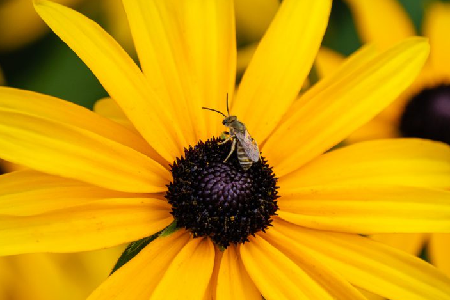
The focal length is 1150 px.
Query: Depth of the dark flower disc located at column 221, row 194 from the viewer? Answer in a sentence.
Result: The z-distance from the camera to the dark flower disc located at column 221, row 194 is 17.1 cm.
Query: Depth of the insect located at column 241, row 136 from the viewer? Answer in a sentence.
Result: The z-distance from the camera to the insect located at column 241, row 136 is 17.0 cm.
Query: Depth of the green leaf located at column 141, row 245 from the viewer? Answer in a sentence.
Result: The z-distance from the camera to the green leaf located at column 141, row 245 is 16.8 cm.
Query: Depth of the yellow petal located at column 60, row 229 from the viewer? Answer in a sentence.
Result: The z-distance from the camera to the yellow petal located at column 60, row 229 is 16.0 cm.
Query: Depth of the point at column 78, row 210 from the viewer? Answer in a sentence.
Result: The z-distance from the camera to the point at column 78, row 210 is 16.3 cm.
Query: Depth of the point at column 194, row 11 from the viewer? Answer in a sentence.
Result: The z-distance from the camera to the point at column 194, row 11 is 17.9 cm.
